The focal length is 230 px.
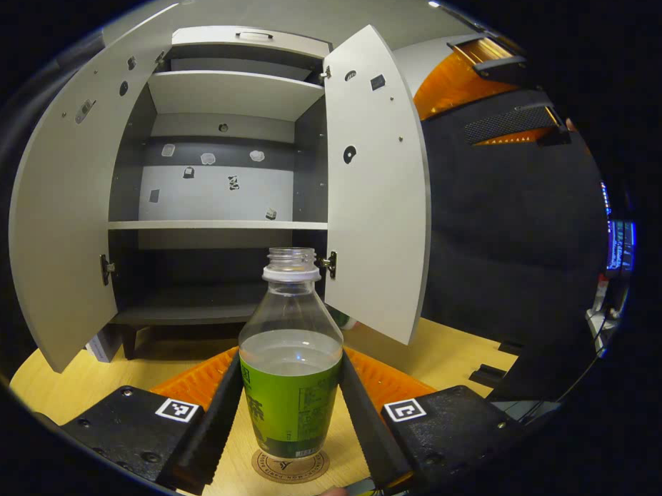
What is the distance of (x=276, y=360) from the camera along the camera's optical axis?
9.8 cm

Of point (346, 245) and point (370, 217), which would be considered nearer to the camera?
point (370, 217)

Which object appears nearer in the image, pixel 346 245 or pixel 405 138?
pixel 405 138

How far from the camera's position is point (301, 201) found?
65.6 centimetres

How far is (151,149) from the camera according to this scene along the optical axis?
0.458 metres

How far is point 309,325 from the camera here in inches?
4.40

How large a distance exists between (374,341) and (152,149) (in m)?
0.898

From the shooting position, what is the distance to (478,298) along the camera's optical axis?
3.461 ft

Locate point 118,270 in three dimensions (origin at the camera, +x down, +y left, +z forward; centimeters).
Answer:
(5.0, 42.0, 30.6)

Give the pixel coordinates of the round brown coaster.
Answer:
(291,467)

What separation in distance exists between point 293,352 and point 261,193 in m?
0.651

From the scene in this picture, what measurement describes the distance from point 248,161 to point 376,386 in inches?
28.24

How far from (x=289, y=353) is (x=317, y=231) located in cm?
46.2

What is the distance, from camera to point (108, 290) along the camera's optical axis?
0.244 m

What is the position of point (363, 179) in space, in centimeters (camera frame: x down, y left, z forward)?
(-13.6, -6.1, 38.5)

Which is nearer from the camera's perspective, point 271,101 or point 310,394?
point 310,394

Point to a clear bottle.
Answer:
(291,376)

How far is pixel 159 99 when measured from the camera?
0.373 metres

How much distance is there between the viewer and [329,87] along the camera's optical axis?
0.453m
